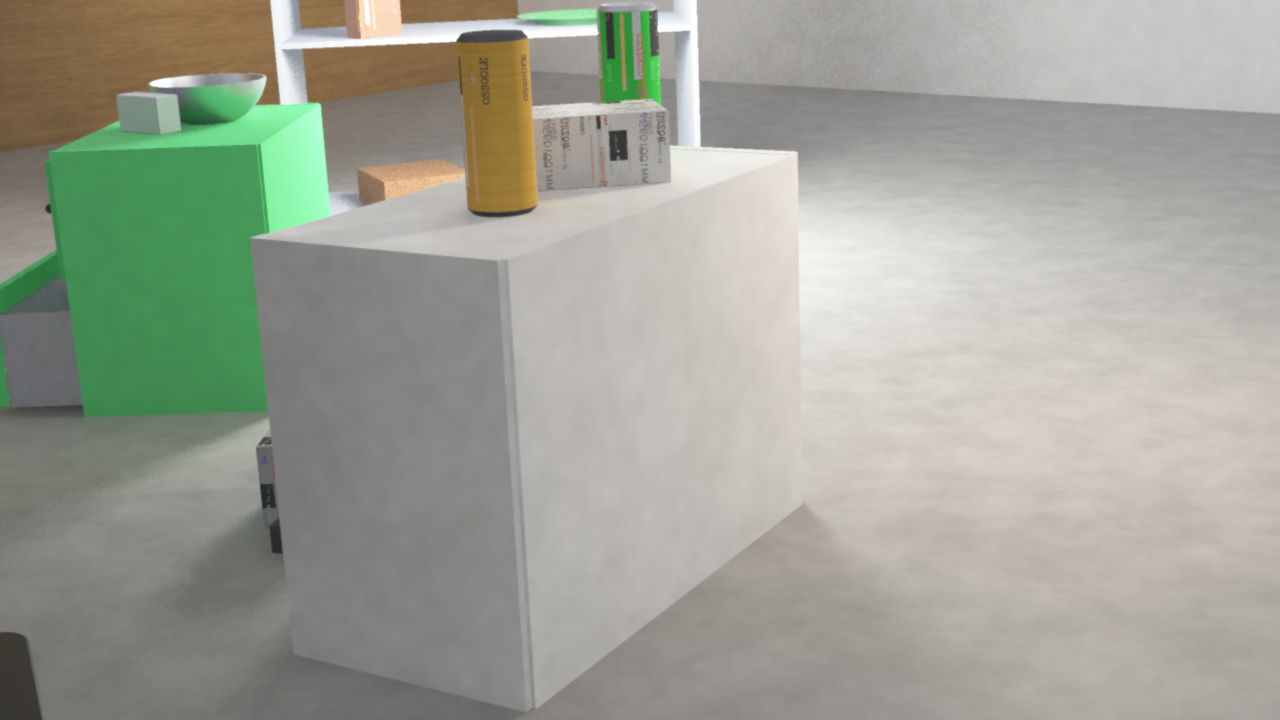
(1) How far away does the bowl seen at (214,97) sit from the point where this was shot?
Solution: 1.99 m
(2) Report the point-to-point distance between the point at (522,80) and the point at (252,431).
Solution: 0.76 m
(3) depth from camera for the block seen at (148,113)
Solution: 1.96 m
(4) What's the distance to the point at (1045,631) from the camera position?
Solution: 1.30 m
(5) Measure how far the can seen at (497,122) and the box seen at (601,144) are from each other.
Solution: 0.14 m
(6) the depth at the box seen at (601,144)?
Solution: 1.36 m
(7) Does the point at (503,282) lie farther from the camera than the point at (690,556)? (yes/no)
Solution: No
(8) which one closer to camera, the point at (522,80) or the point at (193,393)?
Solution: The point at (522,80)
